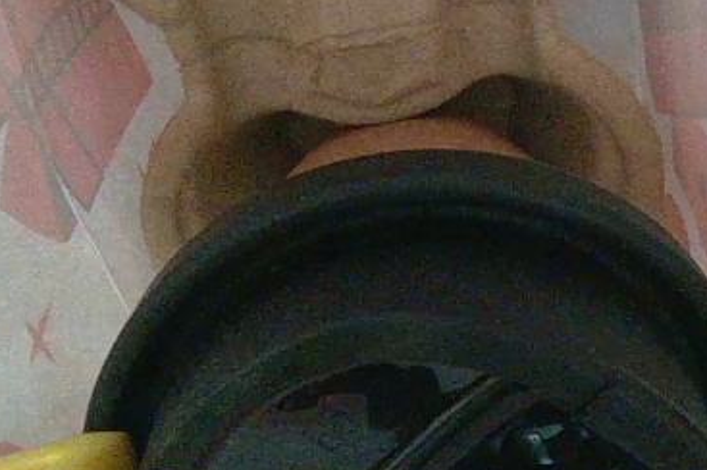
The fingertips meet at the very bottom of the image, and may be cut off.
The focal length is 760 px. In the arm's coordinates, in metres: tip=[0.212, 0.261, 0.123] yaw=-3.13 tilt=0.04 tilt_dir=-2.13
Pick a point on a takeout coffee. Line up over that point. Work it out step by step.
Takeout coffee: at (422, 297)
Spot straight below the gripper: (452, 466)
Error right in the image: about -0.003 m
Error up in the image: about 0.028 m
Image right, in the arm's axes = (cos(yaw), sin(yaw)) = (cos(-3.13), sin(-3.13)) = (-1.000, -0.012)
Image up, in the arm's axes = (-sin(yaw), cos(yaw)) = (0.012, -1.000)
Move = error right * image right + error up * image up = -0.003 * (-1.000, -0.012) + 0.028 * (0.012, -1.000) = (0.003, -0.028) m
New position = tip + move = (0.212, 0.261) + (0.003, -0.028) = (0.215, 0.233) m
Length of the move = sqrt(0.003^2 + (-0.028)^2) = 0.028 m
Lined up to begin with (within 0.02 m)? 0.028 >= 0.02, so no
